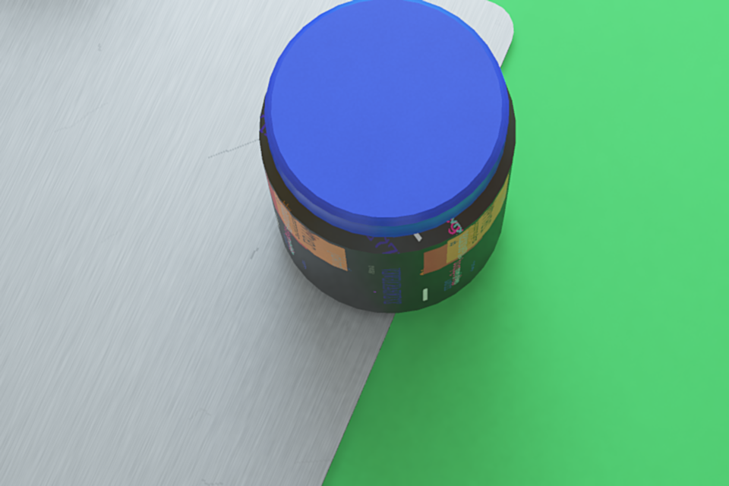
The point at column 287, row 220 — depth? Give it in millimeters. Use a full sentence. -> The point at column 287, row 220 has a depth from the camera of 575 mm.
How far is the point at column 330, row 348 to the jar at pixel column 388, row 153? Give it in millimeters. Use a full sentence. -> The actual distance between the point at column 330, row 348 and the jar at pixel column 388, row 153 is close to 106 mm.
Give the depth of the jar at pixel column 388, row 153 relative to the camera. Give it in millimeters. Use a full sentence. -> The range from the camera to the jar at pixel column 388, row 153 is 541 mm.
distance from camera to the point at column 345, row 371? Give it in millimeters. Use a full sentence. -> Measured from the camera, the point at column 345, row 371 is 625 mm away.
